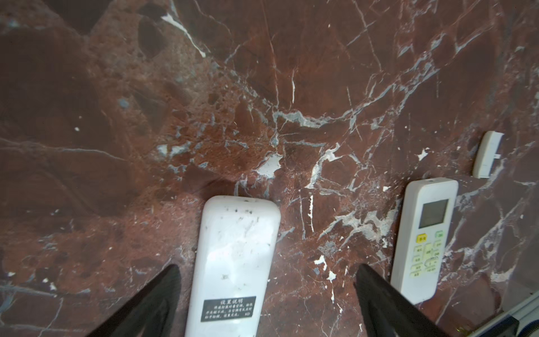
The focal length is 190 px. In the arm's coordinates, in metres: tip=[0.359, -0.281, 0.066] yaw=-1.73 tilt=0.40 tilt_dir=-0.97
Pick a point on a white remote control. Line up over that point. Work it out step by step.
White remote control: at (429, 194)
Going straight down, the gripper lands at: (250, 236)
Gap right in the picture ≈ 0.169 m
Gap up in the picture ≈ 0.012 m
Picture right, in the arm's axes = (cos(yaw), sin(yaw)) = (cos(-1.73), sin(-1.73)) = (-0.159, -0.987)
Picture up, in the arm's axes = (-sin(yaw), cos(yaw)) = (0.987, -0.159)
Move = gap right × picture right + gap up × picture up = 0.169 × (-0.159, -0.987) + 0.012 × (0.987, -0.159) = (-0.015, -0.169) m
New position = tip + move = (0.359, -0.281) + (-0.015, -0.169) = (0.344, -0.450) m
Distance to move = √((-0.015)² + (-0.169)²) = 0.170 m
Lined up to begin with (within 0.02 m)? 0.170 ≥ 0.02, so no
